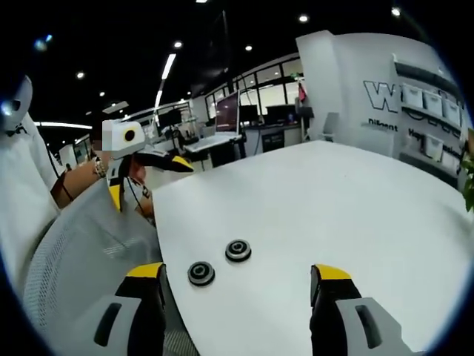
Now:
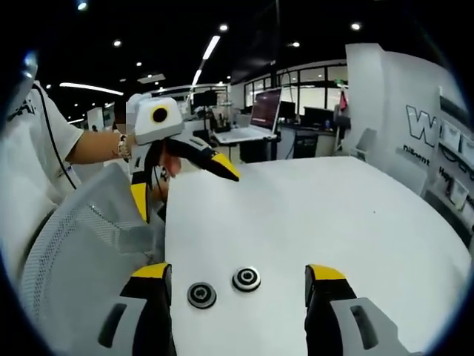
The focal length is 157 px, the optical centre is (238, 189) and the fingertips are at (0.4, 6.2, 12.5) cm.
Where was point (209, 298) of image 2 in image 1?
[207, 273]
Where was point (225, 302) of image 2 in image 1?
[222, 276]
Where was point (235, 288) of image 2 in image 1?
[229, 260]
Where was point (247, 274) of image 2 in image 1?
[237, 245]
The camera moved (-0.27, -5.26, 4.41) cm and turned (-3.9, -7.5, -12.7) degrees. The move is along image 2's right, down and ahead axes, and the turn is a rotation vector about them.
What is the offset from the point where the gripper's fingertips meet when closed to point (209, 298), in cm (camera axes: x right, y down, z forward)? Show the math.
In image 1: (207, 273)
Lens distortion: too large to triangulate
Depth by eye: about 18.0 cm
Right of the camera: about -4.2 cm
Down from the camera: about 15.4 cm
Offset = (right, down, depth) - fingertips = (-4.2, 15.4, 18.0) - (0.4, 6.2, 12.5) = (-4.6, 9.2, 5.5) cm
Would closing now pinch that exact spot? no
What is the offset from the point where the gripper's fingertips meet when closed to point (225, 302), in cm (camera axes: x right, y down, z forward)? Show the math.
In image 1: (222, 276)
Lens distortion: too large to triangulate
Depth by eye: about 18.9 cm
Right of the camera: about -2.0 cm
Down from the camera: about 16.9 cm
Offset = (right, down, depth) - fingertips = (-2.0, 16.9, 18.9) - (0.4, 6.2, 12.5) = (-2.4, 10.7, 6.4) cm
Would closing now pinch that exact spot? no
